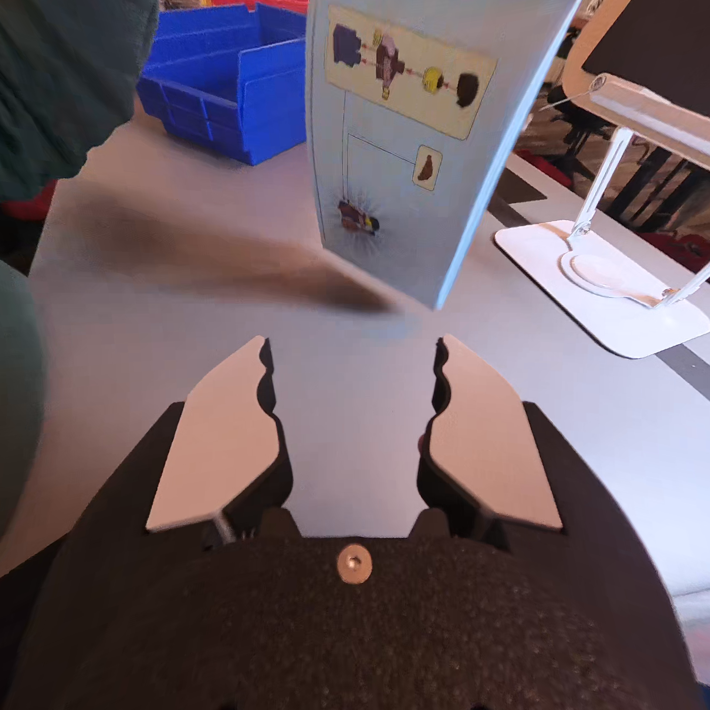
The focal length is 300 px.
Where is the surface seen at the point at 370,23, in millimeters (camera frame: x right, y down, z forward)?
(7, -151, 136)

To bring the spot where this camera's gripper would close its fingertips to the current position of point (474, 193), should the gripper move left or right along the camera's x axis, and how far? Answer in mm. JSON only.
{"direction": "right", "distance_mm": 69}

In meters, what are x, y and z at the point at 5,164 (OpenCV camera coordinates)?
(-0.255, -0.139, 0.217)

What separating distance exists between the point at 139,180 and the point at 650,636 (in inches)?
22.20

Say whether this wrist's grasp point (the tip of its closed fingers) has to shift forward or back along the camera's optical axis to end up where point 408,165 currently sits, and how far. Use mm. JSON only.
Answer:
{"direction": "forward", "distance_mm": 31}

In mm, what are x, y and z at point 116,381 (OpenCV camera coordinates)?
(-185, 21, 232)

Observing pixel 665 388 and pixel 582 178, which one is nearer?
pixel 665 388

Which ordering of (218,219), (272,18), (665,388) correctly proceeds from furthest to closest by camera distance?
1. (272,18)
2. (218,219)
3. (665,388)

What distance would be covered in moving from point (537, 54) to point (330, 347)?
0.697 ft

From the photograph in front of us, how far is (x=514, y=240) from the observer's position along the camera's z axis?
1.314 feet

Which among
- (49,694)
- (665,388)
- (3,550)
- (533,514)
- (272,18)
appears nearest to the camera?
(49,694)

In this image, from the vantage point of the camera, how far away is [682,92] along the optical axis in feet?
0.78

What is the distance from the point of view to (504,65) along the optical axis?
0.423 feet

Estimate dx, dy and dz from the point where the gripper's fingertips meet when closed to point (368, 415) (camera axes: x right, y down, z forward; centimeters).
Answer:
(1.1, 5.6, 9.1)

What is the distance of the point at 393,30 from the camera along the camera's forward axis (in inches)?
5.32

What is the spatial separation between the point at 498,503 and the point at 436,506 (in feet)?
0.05

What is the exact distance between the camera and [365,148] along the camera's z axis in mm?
178

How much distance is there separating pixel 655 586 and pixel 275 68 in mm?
568

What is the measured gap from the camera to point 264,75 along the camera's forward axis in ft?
1.27

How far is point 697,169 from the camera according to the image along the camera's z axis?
47.13 inches

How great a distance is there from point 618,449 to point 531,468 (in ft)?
0.81

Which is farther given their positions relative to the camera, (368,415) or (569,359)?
(569,359)

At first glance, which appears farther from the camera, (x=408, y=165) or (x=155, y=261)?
(x=155, y=261)

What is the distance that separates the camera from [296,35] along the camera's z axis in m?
0.54

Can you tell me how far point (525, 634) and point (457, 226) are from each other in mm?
193

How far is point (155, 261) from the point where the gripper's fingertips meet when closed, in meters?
0.28

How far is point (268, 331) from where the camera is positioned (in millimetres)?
275
